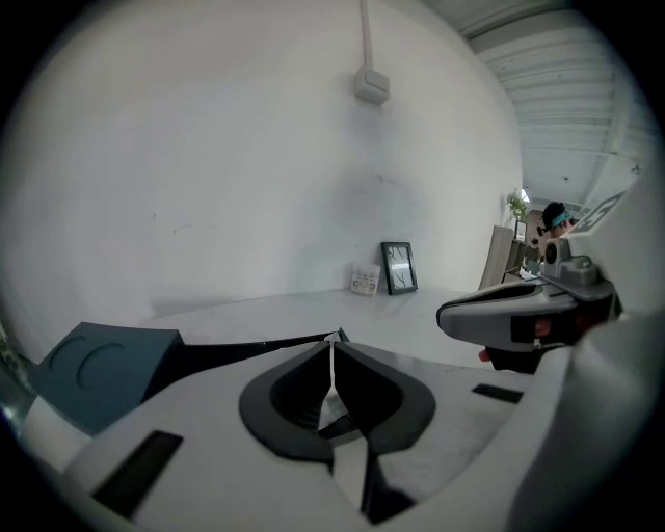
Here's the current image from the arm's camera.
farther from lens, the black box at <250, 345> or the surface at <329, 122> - the surface at <329, 122>
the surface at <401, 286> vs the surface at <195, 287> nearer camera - the surface at <195, 287>
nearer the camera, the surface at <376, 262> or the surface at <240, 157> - the surface at <240, 157>
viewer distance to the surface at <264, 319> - 296 mm
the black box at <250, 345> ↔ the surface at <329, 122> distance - 476 mm
